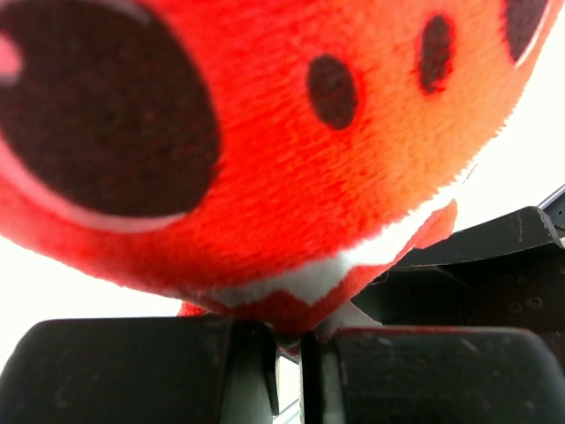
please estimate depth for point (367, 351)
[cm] 3.2 cm
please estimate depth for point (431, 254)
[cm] 15.9 cm
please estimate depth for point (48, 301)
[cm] 26.7 cm
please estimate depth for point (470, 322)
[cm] 3.3 cm
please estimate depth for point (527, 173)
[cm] 44.5 cm
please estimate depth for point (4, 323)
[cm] 25.9 cm
